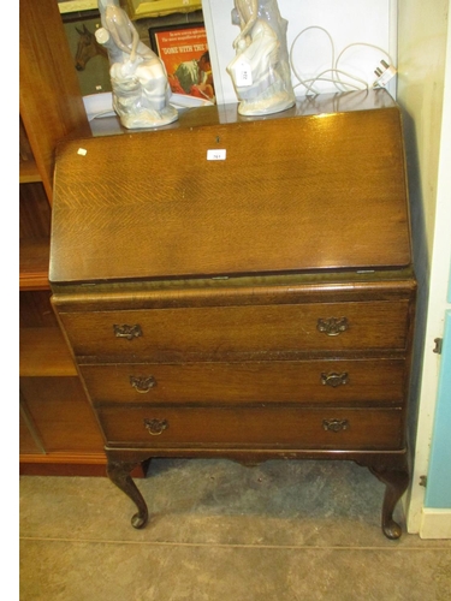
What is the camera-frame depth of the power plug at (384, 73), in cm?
131.6
